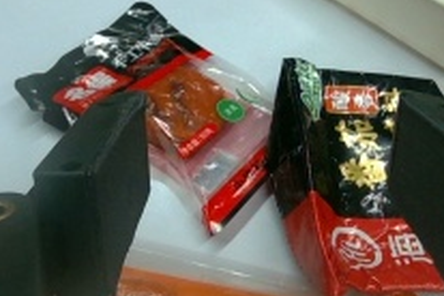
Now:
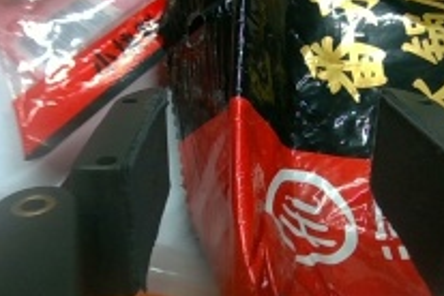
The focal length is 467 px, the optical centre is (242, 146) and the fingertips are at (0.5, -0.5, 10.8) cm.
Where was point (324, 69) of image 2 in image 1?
[353, 175]
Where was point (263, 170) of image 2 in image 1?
[329, 226]
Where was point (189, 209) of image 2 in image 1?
[294, 253]
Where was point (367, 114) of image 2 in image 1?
[379, 195]
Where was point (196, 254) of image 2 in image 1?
[300, 276]
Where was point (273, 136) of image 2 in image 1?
[331, 210]
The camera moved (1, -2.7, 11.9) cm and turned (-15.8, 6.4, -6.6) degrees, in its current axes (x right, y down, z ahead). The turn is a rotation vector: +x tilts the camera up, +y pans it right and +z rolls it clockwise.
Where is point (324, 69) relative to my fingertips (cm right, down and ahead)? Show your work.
Same point in image 1: (353, 175)
Lens distortion: small
Without the rotation = (353, 175) rotated by (15.8, -6.4, 6.6) degrees = (304, 55)
Parallax in x = 304 − 324 = -20 px
Pixels from centre = 304 − 242 = 62 px
Depth = (focal length × move right − pixels from centre × move ahead) / parallax = (467 × 1 − 62 × 11.9) / (-20) = (467 − 737.8) / (-20) = -270.8 / (-20) = 13.5 cm
Right of the camera = (x − centre x) × depth / focal length = (324 − 242) × 13.5 / 467 = 2.4 cm
Down from the camera = (y − centre y) × depth / focal length = (69 − 146) × 13.5 / 467 = -2.2 cm
From the fingertips = (right, down, depth) − fingertips = (2.4, -2.2, 13.5) − (0.5, -0.5, 10.8) = (1.9, -1.7, 2.7) cm
Would the fingertips close on that exact spot? no
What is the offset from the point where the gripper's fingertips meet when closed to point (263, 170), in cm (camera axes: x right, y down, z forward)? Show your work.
Same point in image 1: (329, 226)
Lens distortion: small
Without the rotation = (329, 226) rotated by (15.8, -6.4, 6.6) degrees = (273, 102)
Parallax in y = 102 − 170 = -68 px
Pixels from centre = 102 − 146 = -44 px
Depth = (focal length × move down − pixels from centre × move ahead) / parallax = (467 × (-2.7) − (-44) × 11.9) / (-68) = (-1260.9 − (-523.6)) / (-68) = -737.3 / (-68) = 10.8 cm
Right of the camera = (x − centre x) × depth / focal length = (263 − 242) × 10.8 / 467 = 0.5 cm
Down from the camera = (y − centre y) × depth / focal length = (170 − 146) × 10.8 / 467 = 0.6 cm
From the fingertips = (right, down, depth) − fingertips = (0.5, 0.6, 10.8) − (0.5, -0.5, 10.8) = (0.0, 1.1, 0.0) cm
Would the fingertips close on that exact spot? yes
